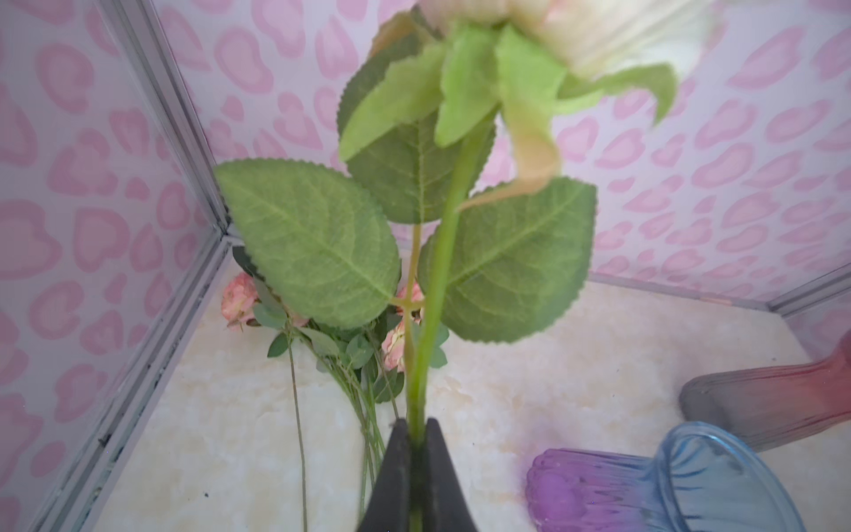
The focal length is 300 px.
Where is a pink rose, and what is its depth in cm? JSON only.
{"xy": [240, 292], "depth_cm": 38.9}
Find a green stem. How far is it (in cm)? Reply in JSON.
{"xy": [430, 327], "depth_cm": 8.1}
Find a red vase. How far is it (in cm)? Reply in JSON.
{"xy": [763, 400], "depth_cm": 38.7}
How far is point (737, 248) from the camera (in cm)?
56.0
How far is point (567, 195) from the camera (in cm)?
6.7
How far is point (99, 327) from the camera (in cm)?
37.5
